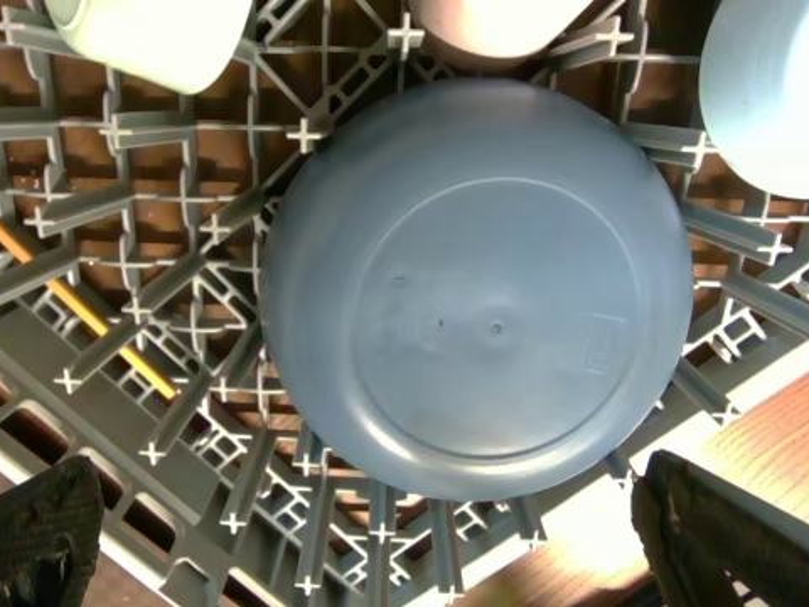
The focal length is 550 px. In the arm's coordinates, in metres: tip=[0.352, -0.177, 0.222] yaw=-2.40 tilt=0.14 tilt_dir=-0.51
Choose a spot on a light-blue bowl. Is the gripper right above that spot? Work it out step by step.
Light-blue bowl: at (803, 85)
Where the gripper would land: (375, 296)
Offset right in the image ≈ 0.152 m
Offset up in the image ≈ 0.080 m
Image right, in the arm's axes = (cos(yaw), sin(yaw)) = (cos(-2.40), sin(-2.40)) = (-0.737, -0.675)
Image up, in the arm's axes = (-sin(yaw), cos(yaw)) = (0.675, -0.737)
Move = offset right × image right + offset up × image up = 0.152 × (-0.737, -0.675) + 0.080 × (0.675, -0.737) = (-0.058, -0.162) m
Goal = tip + move = (0.352, -0.177) + (-0.058, -0.162) = (0.294, -0.339) m
Length of the move = √((-0.058)² + (-0.162)²) = 0.172 m
Lined up (within 0.02 m)? 0.172 ≥ 0.02, so no
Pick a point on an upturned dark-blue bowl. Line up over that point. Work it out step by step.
Upturned dark-blue bowl: at (474, 287)
Where the gripper would land: (375, 296)
Offset right in the image ≈ 0.038 m
Offset up in the image ≈ 0.004 m
Image right, in the arm's axes = (cos(yaw), sin(yaw)) = (cos(-2.40), sin(-2.40)) = (-0.737, -0.675)
Image up, in the arm's axes = (-sin(yaw), cos(yaw)) = (0.675, -0.737)
Move = offset right × image right + offset up × image up = 0.038 × (-0.737, -0.675) + 0.004 × (0.675, -0.737) = (-0.025, -0.029) m
Goal = tip + move = (0.352, -0.177) + (-0.025, -0.029) = (0.327, -0.206) m
Length of the move = √((-0.025)² + (-0.029)²) = 0.038 m
Already lined up (within 0.02 m)? 0.038 ≥ 0.02, so no
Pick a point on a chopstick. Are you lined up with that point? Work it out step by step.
Chopstick: at (71, 299)
Where the gripper would land: (375, 296)
Offset right in the image ≈ -0.178 m
Offset up in the image ≈ -0.032 m
Image right, in the arm's axes = (cos(yaw), sin(yaw)) = (cos(-2.40), sin(-2.40)) = (-0.737, -0.675)
Image up, in the arm's axes = (-sin(yaw), cos(yaw)) = (0.675, -0.737)
Move = offset right × image right + offset up × image up = -0.178 × (-0.737, -0.675) + (-0.032) × (0.675, -0.737) = (0.110, 0.144) m
Goal = tip + move = (0.352, -0.177) + (0.110, 0.144) = (0.462, -0.033) m
Length of the move = √(0.110² + 0.144²) = 0.181 m
Lined up (within 0.02 m)? 0.181 ≥ 0.02, so no
